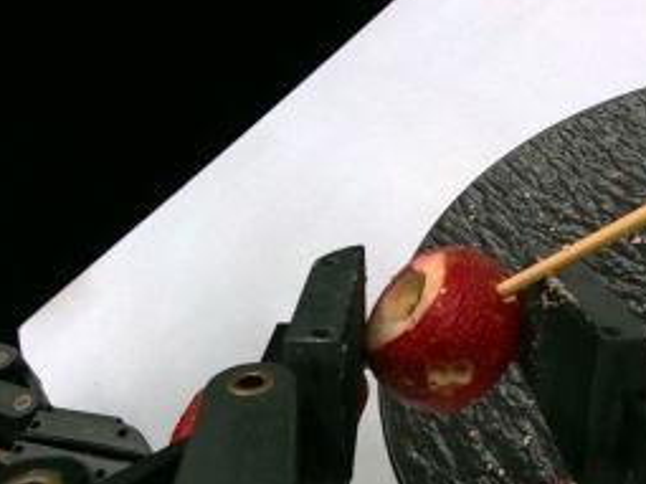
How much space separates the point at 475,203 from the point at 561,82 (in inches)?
4.49

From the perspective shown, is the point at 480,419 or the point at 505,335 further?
the point at 480,419

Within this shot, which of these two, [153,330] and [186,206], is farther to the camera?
[186,206]

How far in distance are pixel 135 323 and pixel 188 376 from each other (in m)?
0.097

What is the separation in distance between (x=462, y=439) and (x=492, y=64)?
0.261 m

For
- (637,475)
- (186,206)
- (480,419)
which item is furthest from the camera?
(186,206)

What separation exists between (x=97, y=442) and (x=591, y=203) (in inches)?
7.69

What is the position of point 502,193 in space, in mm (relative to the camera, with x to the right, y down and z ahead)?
(77, -21, 229)

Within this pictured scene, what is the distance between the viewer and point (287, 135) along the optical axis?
18.19 inches

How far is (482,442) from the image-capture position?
16.6 centimetres

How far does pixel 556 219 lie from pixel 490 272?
135 millimetres

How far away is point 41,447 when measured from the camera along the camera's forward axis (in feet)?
0.601

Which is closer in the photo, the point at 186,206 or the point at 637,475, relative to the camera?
the point at 637,475

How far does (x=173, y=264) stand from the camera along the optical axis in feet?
1.379

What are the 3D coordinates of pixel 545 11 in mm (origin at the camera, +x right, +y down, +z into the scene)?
(149, -155, 355)

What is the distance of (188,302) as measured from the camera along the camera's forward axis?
37.0 cm

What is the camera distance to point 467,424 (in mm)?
174

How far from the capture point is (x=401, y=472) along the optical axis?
0.168m

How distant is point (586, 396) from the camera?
69mm

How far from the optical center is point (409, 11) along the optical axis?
1.632ft

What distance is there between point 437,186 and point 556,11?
0.528 ft

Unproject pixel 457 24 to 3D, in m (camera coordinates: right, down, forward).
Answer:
(0.104, -0.169, 0.421)

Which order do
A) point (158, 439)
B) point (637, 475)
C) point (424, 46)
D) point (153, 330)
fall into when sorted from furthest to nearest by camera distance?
point (424, 46)
point (153, 330)
point (158, 439)
point (637, 475)
